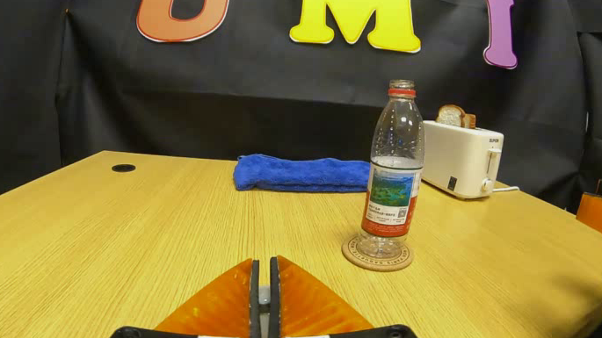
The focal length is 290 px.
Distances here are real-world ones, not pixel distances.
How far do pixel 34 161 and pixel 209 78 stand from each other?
0.61m

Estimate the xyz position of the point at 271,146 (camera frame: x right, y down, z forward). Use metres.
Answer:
(-0.071, -0.063, 0.682)

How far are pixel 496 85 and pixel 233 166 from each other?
778 millimetres

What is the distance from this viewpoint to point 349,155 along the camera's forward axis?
69.8 centimetres

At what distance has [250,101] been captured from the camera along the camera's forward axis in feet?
2.10

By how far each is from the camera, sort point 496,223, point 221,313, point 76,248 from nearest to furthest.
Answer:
point 221,313
point 76,248
point 496,223

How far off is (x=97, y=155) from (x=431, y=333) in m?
0.80

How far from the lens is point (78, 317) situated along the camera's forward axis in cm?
14.4

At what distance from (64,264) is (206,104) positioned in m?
0.53

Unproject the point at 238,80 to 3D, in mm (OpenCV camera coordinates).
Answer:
(-146, -240, 626)

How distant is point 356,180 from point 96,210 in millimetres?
466

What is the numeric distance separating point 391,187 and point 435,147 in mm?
367

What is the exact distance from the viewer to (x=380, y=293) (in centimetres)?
24.3

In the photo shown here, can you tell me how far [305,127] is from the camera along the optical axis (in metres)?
0.67

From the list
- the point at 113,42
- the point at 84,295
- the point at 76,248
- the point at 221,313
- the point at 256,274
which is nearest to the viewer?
the point at 221,313

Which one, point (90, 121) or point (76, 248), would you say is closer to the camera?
point (76, 248)

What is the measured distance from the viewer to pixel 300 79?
634 mm

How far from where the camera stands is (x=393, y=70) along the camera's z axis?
0.63 metres

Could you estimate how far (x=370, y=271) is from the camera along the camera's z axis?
11.09 inches

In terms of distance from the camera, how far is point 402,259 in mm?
295

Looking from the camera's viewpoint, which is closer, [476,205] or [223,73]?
[476,205]

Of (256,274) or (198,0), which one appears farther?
(198,0)

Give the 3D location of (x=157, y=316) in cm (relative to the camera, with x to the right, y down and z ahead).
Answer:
(-11.2, 14.3, 18.0)
